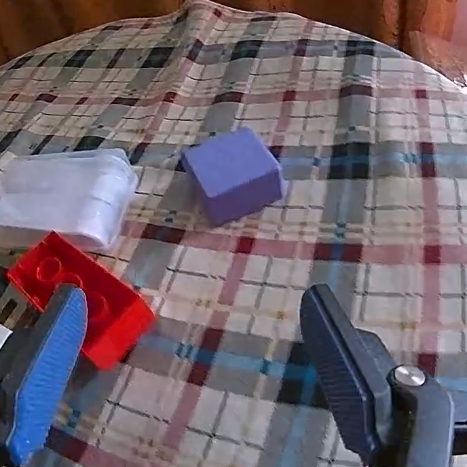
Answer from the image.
Quick check: width of the purple cube? Reply in plain English. 4 cm, roughly.
